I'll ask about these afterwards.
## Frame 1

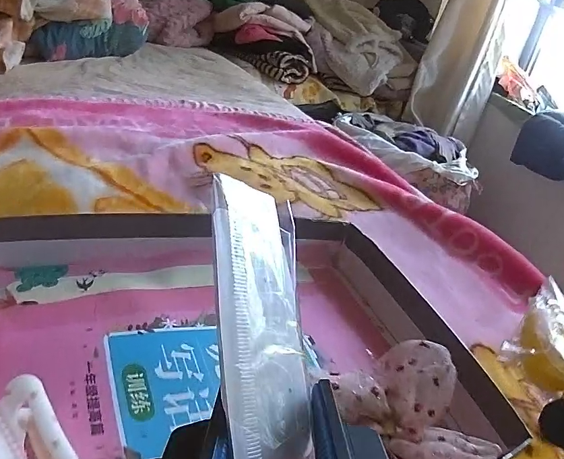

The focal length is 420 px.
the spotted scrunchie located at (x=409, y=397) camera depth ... 19.5 cm
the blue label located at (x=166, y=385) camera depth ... 19.5 cm
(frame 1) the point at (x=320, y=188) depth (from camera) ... 50.3 cm
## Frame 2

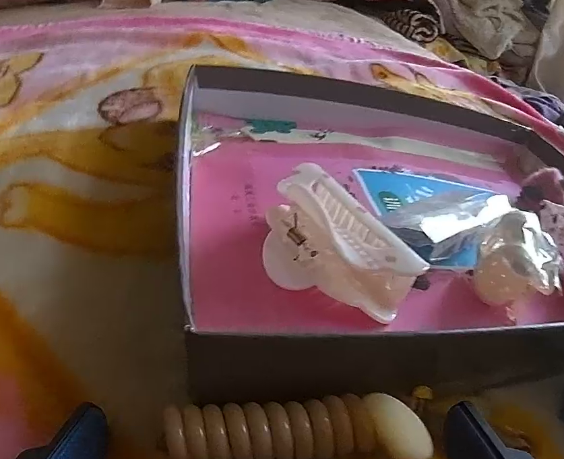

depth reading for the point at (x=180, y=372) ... 12.0 cm
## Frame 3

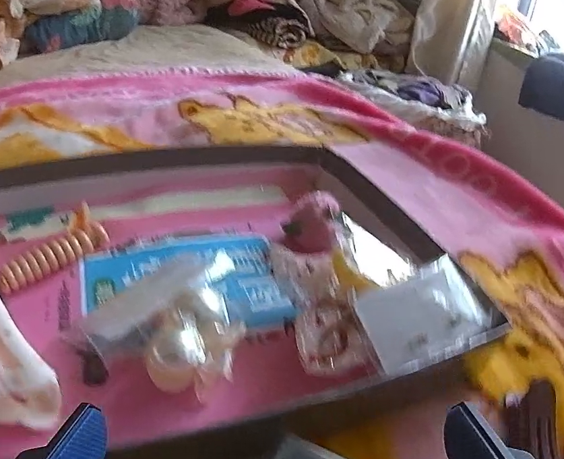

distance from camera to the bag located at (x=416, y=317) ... 17.7 cm
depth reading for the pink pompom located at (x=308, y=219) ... 26.1 cm
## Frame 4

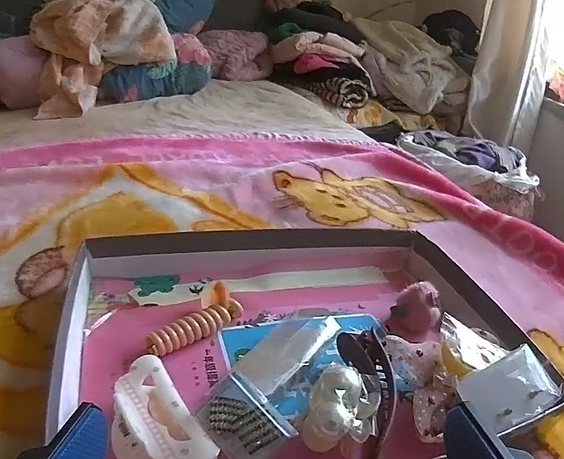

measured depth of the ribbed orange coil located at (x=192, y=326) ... 25.8 cm
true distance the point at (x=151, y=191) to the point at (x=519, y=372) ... 41.7 cm
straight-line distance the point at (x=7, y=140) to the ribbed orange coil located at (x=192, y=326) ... 70.6 cm
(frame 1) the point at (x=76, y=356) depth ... 19.3 cm
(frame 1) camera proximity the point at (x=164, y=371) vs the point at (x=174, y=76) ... The point at (x=164, y=371)
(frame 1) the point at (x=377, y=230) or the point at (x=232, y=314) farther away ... The point at (x=377, y=230)
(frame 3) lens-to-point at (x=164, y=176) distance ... 30.7 cm
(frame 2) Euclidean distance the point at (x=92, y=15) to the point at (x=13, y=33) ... 30.9 cm
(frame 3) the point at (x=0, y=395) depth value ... 12.2 cm
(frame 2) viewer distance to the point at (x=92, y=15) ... 71.7 cm
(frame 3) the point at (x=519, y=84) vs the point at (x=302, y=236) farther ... The point at (x=519, y=84)
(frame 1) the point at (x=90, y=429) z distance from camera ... 16.1 cm
